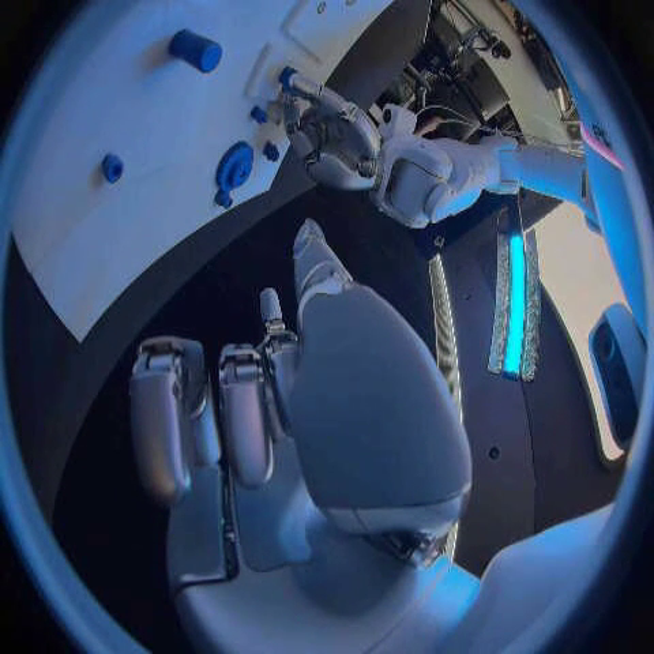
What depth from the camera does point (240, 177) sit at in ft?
0.679

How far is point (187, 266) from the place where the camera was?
26.9 cm

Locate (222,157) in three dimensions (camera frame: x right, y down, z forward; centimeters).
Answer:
(-12.2, -16.7, 17.0)

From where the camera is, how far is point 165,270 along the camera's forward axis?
0.700ft

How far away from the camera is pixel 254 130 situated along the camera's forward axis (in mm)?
180

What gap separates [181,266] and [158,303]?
0.210 feet

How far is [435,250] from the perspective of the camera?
205.2 centimetres

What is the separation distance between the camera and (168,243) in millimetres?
178

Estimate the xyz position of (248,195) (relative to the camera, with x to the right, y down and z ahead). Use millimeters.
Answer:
(-138, -199, 298)

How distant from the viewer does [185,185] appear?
0.148m

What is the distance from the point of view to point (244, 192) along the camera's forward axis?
0.278 metres

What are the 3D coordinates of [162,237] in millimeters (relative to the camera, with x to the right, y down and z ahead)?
(-191, -86, 162)

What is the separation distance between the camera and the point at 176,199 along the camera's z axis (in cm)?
14.7
